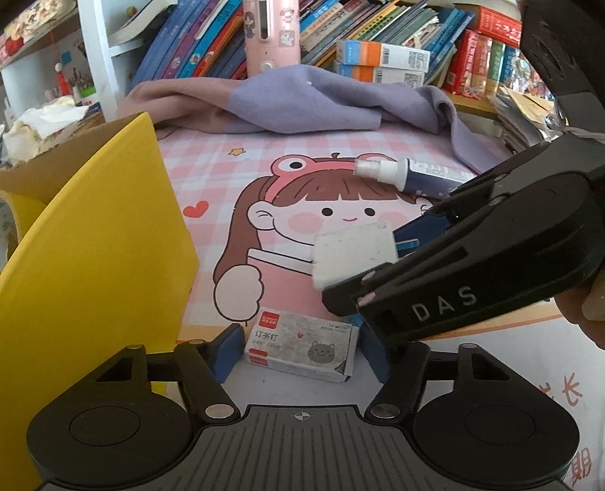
Give the depth of the point at column 67, row 338 relative to the camera. Tell me briefly.
=> It's about 6.9 centimeters away.
Give the depth of the point at column 238, row 207 relative to the camera. Tell me briefly.
=> It's about 24.3 centimeters away.
Give the depth of the point at column 208, row 288 relative to the camera. Tell me briefly.
=> It's about 18.7 centimeters away.
Give the depth of the point at column 494, row 107 relative to the camera. Tell me briefly.
=> It's about 34.6 centimeters away.
Give the depth of the point at column 156, row 340 relative to the camera. Tell me briefly.
=> It's about 13.5 centimeters away.
